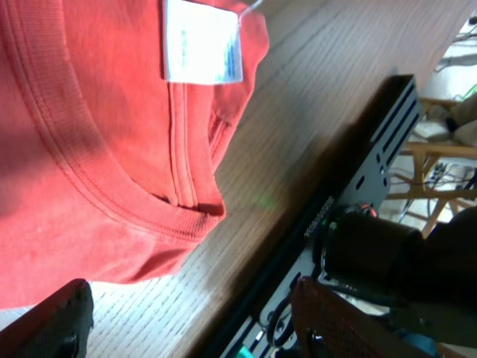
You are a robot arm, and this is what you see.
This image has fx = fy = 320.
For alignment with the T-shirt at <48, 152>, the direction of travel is left.
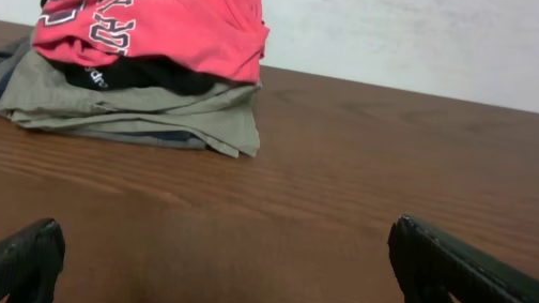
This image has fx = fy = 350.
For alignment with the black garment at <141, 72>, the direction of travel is left.
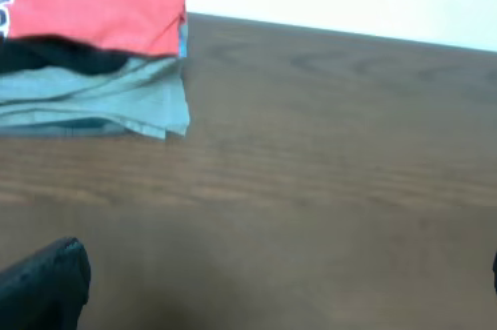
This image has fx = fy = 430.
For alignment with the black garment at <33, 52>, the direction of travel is left.
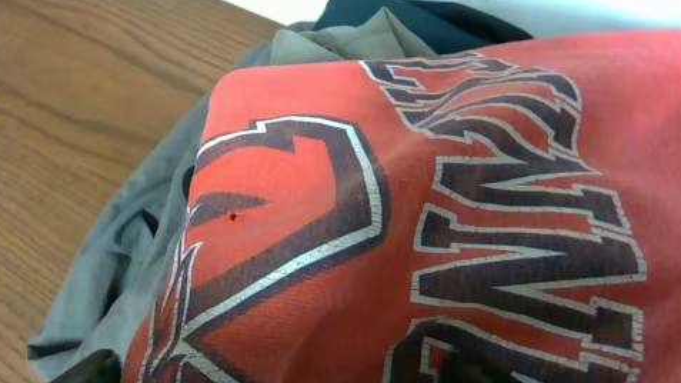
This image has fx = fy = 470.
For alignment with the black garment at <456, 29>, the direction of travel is right.
